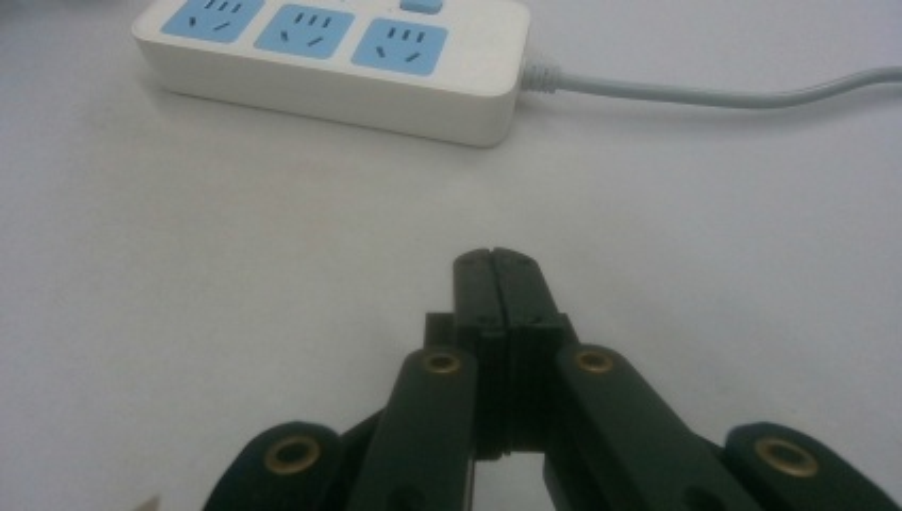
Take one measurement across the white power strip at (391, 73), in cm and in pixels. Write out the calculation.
Actual size ≈ 16.0 cm
Edge pixels: (156, 73), (520, 73)
Size in the image = 520 - 156 = 364 px
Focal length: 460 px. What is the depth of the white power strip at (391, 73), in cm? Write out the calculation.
Depth = focal length * actual size / size in the image = 460 * 16.0 / 364 = 20.2 cm
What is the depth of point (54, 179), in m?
0.185
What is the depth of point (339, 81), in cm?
18.8
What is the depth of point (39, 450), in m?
0.134
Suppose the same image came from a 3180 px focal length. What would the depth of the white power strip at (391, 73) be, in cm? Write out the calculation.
Depth = focal length * actual size / size in the image = 3180 * 16.0 / 364 = 139.8 cm
